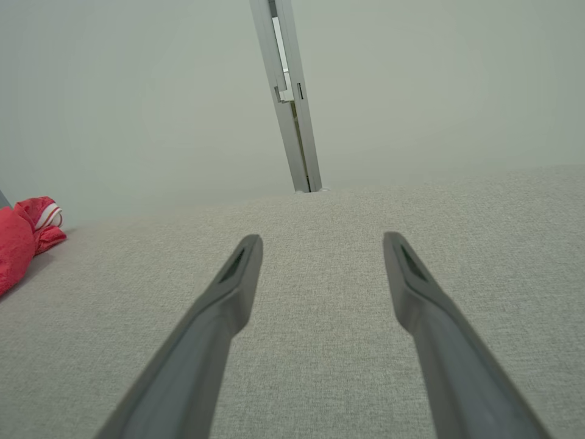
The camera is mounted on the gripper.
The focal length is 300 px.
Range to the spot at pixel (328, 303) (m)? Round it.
approximately 0.26 m
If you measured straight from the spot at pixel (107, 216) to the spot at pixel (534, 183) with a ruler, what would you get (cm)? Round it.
approximately 109 cm
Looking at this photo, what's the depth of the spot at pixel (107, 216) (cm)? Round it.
approximately 97 cm
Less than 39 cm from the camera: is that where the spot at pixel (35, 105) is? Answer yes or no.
no
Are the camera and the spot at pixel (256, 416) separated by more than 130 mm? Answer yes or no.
yes
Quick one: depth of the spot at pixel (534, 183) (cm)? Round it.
approximately 37 cm
